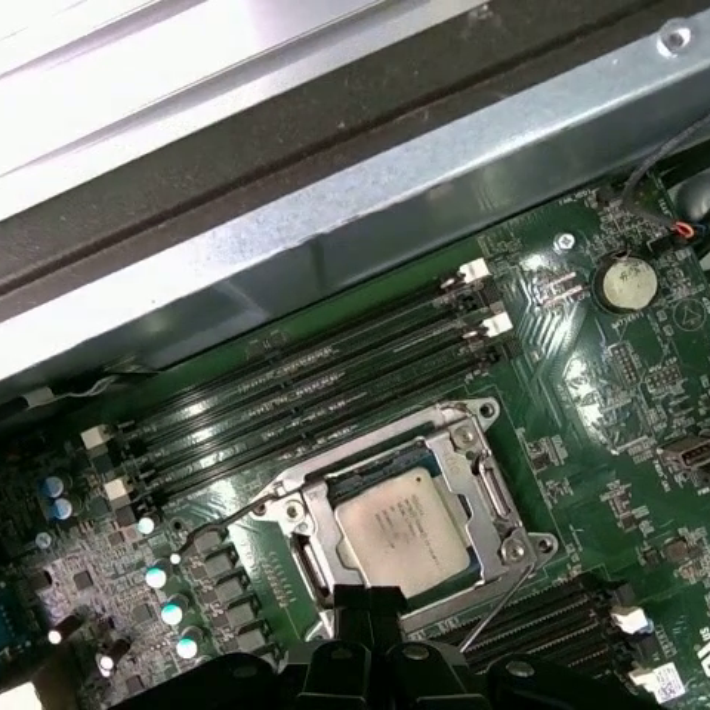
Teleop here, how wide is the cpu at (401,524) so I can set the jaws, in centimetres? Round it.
4 centimetres
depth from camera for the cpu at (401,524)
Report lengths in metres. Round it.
0.21 metres
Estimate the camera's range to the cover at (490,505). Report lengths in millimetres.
216 millimetres
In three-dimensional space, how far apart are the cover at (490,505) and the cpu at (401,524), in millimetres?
34 millimetres
